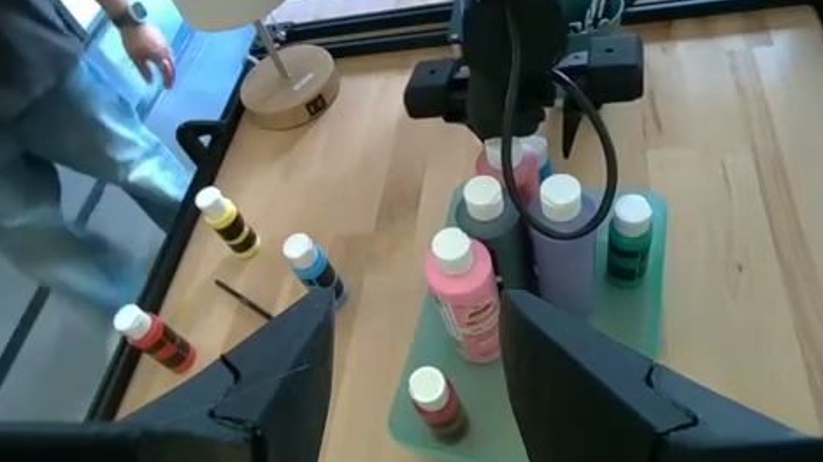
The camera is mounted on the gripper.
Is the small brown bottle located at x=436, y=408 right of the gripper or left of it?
Easy: right.
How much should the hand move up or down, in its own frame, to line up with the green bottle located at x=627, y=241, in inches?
The gripper's vertical error to the green bottle located at x=627, y=241, expressed in its own frame, is 4.7 in down.
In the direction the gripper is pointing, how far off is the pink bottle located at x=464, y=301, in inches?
It's 10.7 in.
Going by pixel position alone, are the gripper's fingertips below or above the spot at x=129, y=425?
The gripper's fingertips appear above the spot at x=129, y=425 in the photo.
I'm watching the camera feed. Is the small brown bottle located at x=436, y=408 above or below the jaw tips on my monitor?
The small brown bottle located at x=436, y=408 appears below the jaw tips in the 2D image.
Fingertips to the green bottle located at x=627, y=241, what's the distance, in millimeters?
Estimated at 396 mm.
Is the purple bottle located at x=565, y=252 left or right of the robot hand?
Looks like right.
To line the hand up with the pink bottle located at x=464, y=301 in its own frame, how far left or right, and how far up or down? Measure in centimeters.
To line the gripper up with the pink bottle located at x=464, y=301 in its own frame, it should move 6.2 cm right and 14.5 cm down.
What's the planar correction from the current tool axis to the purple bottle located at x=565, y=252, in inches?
The gripper should go 5.4 in right and 4.4 in down.
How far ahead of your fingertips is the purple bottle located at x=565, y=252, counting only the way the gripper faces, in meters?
About 0.286 m.
